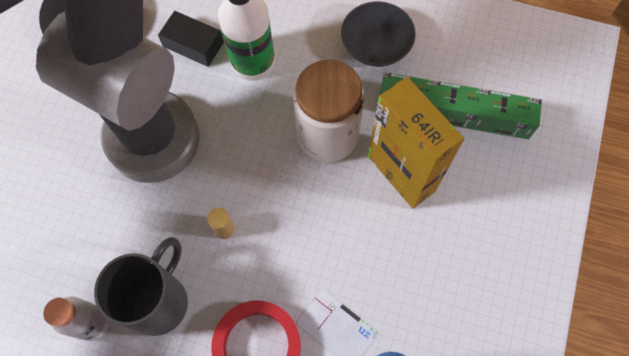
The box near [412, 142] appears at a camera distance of 66 cm.
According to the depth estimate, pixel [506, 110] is 79 cm from the camera.
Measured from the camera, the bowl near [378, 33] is 88 cm away.
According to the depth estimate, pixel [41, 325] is 75 cm from the camera.
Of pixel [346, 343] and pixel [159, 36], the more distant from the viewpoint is pixel [159, 36].
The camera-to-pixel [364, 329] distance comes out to 75 cm.
